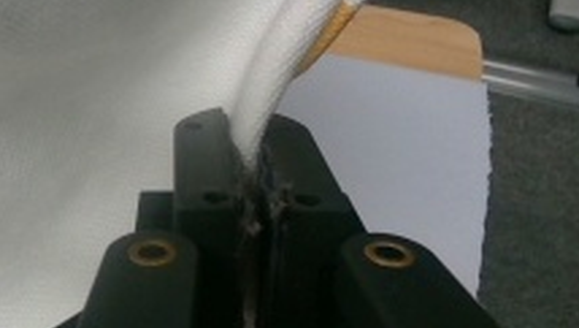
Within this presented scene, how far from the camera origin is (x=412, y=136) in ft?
1.11

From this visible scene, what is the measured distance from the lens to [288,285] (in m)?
0.08

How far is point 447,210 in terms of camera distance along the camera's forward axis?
0.31 metres

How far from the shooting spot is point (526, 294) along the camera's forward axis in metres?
0.99

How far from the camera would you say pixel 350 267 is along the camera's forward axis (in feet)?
0.24

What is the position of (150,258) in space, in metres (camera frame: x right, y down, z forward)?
(-0.017, 0.012, 0.070)

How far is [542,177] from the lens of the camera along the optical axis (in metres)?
1.12

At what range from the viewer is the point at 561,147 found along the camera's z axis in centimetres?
116.5

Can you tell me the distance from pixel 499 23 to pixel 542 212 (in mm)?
482

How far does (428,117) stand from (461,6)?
1135 mm

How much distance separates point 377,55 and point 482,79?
2.58 inches

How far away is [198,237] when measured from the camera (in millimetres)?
79

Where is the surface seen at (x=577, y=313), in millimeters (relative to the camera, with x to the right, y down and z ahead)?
(419, 219, 979)

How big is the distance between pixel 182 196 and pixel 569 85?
131.2 centimetres

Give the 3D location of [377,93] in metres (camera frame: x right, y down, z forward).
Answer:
(0.050, -0.042, 0.359)

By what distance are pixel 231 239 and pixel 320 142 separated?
0.840 feet

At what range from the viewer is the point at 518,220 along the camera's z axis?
3.494 ft
